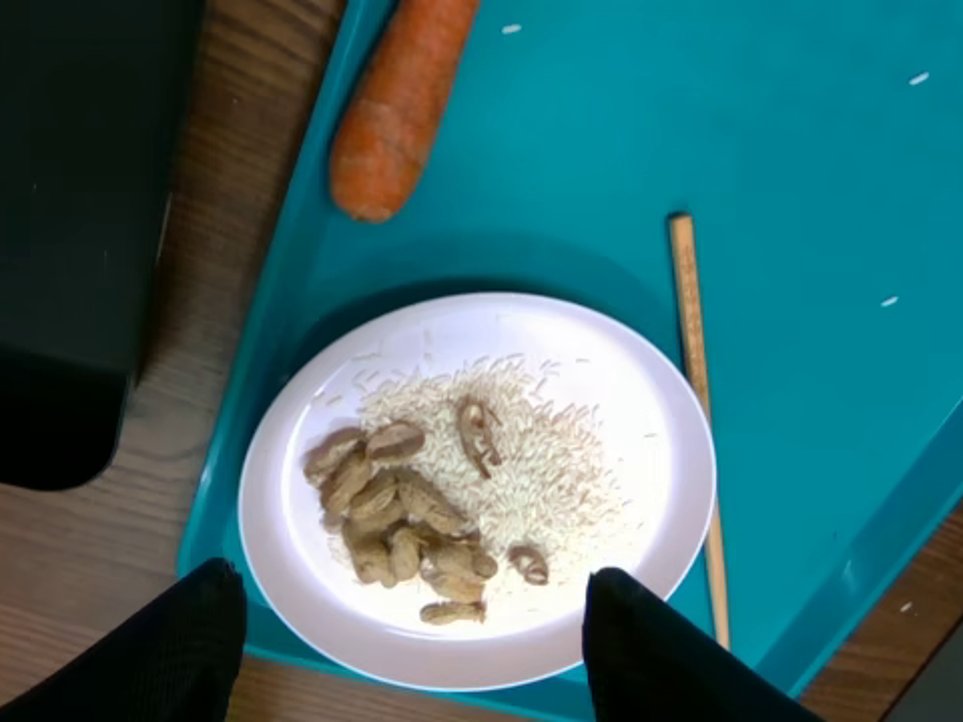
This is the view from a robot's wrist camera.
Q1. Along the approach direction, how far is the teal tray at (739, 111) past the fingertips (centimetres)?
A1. approx. 16.1 centimetres

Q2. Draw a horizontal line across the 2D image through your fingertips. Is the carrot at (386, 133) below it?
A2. nope

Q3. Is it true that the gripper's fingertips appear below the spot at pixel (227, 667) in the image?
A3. nope

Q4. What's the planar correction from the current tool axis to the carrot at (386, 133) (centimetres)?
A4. 0.8 centimetres to the left, 4.9 centimetres up

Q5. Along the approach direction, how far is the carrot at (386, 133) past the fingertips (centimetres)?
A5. approx. 12.7 centimetres

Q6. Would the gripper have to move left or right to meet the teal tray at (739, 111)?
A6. right

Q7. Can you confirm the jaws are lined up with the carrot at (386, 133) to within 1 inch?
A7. nope

